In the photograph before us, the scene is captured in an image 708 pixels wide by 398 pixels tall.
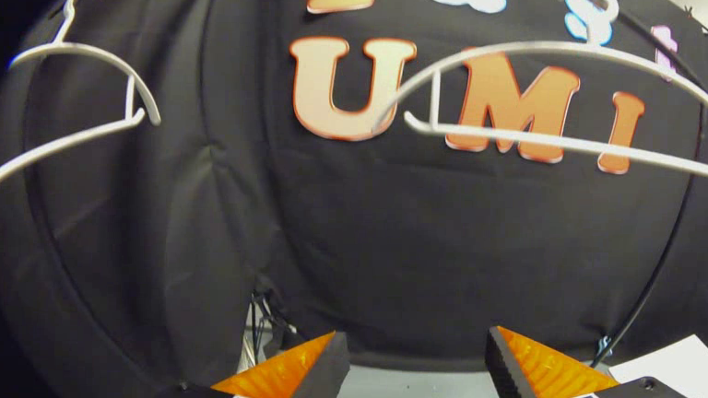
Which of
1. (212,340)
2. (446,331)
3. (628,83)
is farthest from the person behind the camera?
(446,331)

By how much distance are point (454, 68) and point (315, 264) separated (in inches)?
30.55

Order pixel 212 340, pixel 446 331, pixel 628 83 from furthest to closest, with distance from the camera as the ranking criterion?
1. pixel 446 331
2. pixel 212 340
3. pixel 628 83

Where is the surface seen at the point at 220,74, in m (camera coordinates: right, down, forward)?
(-0.384, -0.378, 0.685)

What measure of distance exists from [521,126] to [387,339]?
1000 millimetres

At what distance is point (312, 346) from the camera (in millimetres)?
128

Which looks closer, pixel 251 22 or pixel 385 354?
pixel 251 22

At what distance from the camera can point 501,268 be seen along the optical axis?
82.9 centimetres

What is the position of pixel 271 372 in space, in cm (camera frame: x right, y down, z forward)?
(-3.9, 8.0, 10.0)

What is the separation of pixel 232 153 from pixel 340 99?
0.34 m

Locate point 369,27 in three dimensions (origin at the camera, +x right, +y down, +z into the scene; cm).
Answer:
(1.4, -50.6, 64.9)

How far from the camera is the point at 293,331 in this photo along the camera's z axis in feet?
3.61

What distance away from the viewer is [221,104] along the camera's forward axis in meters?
0.72

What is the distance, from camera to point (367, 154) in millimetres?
772

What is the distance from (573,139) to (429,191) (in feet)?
1.43

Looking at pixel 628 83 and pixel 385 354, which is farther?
pixel 385 354

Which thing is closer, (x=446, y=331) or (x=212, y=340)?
(x=212, y=340)

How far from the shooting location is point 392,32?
2.116 feet

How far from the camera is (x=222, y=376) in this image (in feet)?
2.62

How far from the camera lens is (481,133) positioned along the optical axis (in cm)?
65.2

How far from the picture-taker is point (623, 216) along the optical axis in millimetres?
608

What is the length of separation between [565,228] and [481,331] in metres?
0.58

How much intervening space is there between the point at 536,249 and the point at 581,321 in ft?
1.67
